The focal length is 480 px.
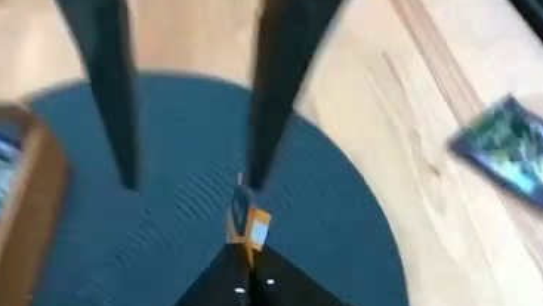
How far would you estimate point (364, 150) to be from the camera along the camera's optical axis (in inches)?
13.69

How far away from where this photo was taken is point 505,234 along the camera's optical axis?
30.7 cm

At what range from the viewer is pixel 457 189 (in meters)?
0.326

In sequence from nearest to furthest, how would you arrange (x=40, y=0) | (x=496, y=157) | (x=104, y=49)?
(x=104, y=49), (x=496, y=157), (x=40, y=0)

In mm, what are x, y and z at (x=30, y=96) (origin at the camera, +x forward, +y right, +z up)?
(390, -207, 49)

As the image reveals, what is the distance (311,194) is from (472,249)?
10.0cm

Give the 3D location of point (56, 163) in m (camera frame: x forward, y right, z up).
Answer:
(0.320, -0.151, -0.007)

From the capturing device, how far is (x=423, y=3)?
448mm

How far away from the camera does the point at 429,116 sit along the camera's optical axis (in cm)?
36.6

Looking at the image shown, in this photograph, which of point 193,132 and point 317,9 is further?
point 193,132

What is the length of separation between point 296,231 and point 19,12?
0.373m

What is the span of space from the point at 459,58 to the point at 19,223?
0.345 metres

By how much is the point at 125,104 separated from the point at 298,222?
201 millimetres

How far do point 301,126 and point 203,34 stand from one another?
0.141m

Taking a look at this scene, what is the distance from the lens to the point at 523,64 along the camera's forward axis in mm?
397

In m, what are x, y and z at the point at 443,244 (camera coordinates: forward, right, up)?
(0.302, 0.102, -0.056)

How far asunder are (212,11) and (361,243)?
0.877 feet

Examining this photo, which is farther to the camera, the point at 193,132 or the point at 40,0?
the point at 40,0

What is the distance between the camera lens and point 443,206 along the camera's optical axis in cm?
31.9

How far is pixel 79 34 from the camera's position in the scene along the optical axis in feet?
0.382

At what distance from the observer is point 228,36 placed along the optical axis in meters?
0.432

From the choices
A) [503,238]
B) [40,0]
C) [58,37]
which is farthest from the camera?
[40,0]

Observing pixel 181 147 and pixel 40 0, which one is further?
pixel 40 0
